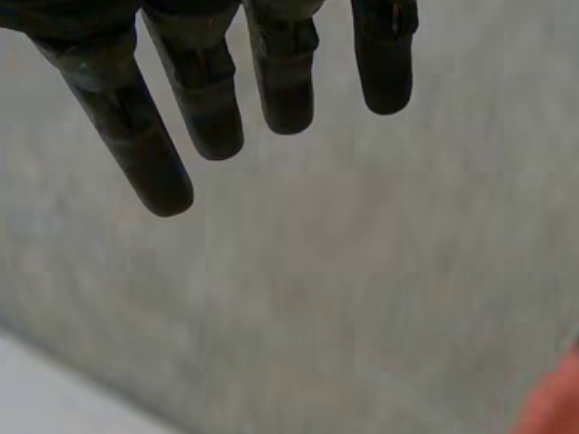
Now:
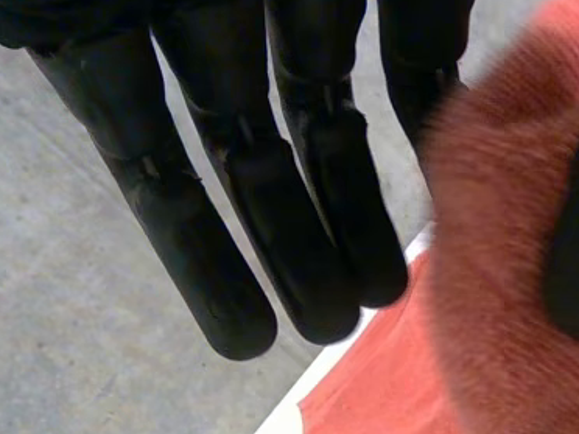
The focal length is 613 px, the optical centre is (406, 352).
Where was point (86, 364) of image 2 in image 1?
[532, 126]
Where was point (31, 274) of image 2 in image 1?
[477, 31]
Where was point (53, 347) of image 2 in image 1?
[502, 110]
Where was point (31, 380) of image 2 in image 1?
[485, 146]
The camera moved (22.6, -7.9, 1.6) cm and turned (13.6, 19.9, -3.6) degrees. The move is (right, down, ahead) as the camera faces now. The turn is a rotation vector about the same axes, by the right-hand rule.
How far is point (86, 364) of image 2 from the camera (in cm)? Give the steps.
Same point in image 1: (532, 126)
Lens distortion: small
Corrected for the turn = (532, 126) rotated by (-13.6, -19.9, 3.6) degrees = (324, 285)
Disparity in x = 324 - 86 = 238 px
Pixels from centre = 324 - 406 = -82 px
Depth = (focal length * move right - pixels from centre * move ahead) / disparity = (613 * 22.6 - (-82) * 1.6) / 238 = (13853.8 - (-131.2)) / 238 = 13985 / 238 = 58.8 cm
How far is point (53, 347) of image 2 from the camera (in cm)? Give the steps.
Same point in image 1: (502, 110)
Lens distortion: small
Corrected for the turn = (502, 110) rotated by (-13.6, -19.9, 3.6) degrees = (297, 267)
Disparity in x = 297 - 53 = 244 px
Pixels from centre = 297 - 406 = -109 px
Depth = (focal length * move right - pixels from centre * move ahead) / disparity = (613 * 22.6 - (-109) * 1.6) / 244 = (13853.8 - (-174.4)) / 244 = 14028.2 / 244 = 57.5 cm
